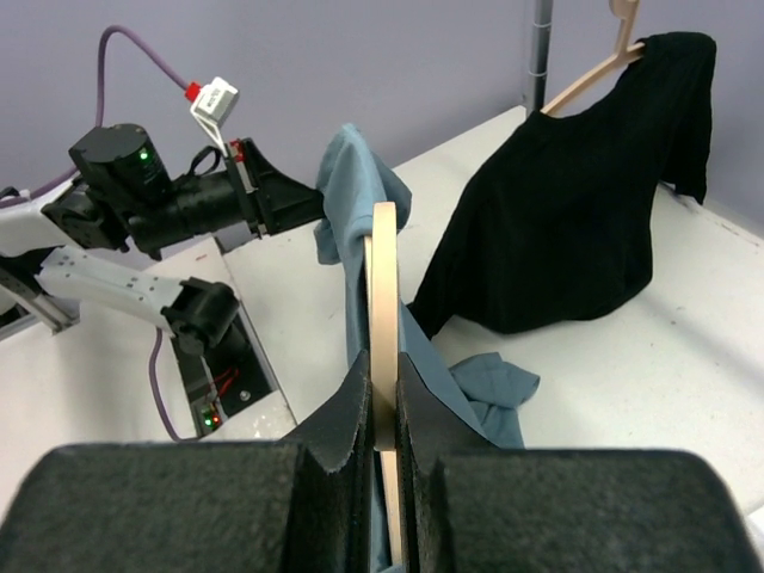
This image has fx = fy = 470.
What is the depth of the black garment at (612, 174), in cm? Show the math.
True size ≈ 44.0 cm
Edges: (473, 319), (713, 70)
Apparent size = √((713 - 473)² + (319 - 70)²) = 346 px
Distance = focal length · true size / apparent size = 470 · 44.0 / 346 = 59.8 cm
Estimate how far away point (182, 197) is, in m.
0.452
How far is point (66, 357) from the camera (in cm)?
77.2
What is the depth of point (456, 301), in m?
0.620
